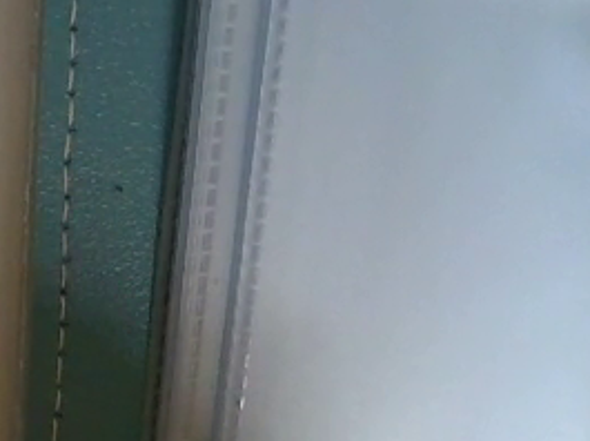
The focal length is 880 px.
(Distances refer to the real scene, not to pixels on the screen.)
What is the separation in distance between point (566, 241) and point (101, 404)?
2.32 inches

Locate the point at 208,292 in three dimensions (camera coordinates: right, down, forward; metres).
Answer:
(-0.008, 0.007, 0.085)

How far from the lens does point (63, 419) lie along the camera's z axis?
0.274 ft

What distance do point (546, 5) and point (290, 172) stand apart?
0.126 ft

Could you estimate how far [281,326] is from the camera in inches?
3.52

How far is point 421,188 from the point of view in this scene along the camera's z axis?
0.096 m

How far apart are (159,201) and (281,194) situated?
0.012 m

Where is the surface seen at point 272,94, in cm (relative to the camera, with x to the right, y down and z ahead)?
(-0.2, -1.2, 8.6)

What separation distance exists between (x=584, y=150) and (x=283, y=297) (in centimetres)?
4.4

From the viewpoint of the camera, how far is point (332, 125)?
9.0cm

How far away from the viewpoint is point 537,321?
107 mm

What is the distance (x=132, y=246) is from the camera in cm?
8.5

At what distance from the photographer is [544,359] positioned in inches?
4.25

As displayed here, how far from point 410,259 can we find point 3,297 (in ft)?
0.141

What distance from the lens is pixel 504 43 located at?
100 mm

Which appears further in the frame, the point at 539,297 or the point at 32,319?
the point at 539,297

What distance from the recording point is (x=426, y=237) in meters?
0.097

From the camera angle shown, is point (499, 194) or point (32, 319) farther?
point (499, 194)

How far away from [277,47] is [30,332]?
36 millimetres

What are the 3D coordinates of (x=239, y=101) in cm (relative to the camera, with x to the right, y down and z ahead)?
(-0.5, -1.1, 8.4)
